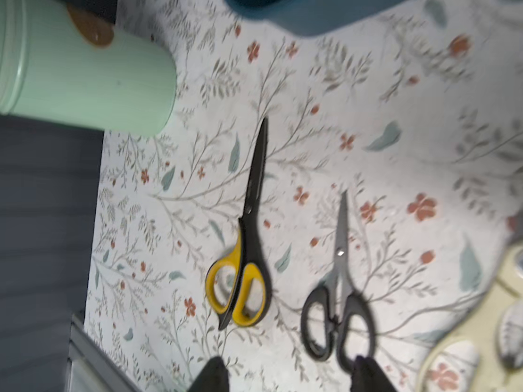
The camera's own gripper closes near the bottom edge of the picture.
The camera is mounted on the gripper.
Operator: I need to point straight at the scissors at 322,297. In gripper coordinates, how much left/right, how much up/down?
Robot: Aligning the claw with the scissors at 322,297 in the gripper's own frame takes 19 mm to the right and 81 mm down.
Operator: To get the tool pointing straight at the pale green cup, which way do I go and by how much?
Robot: 198 mm to the left and 52 mm up to line up with the pale green cup.
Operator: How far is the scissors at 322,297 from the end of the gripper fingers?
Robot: Close to 142 mm.
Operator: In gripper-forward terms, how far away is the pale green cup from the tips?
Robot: 234 mm.
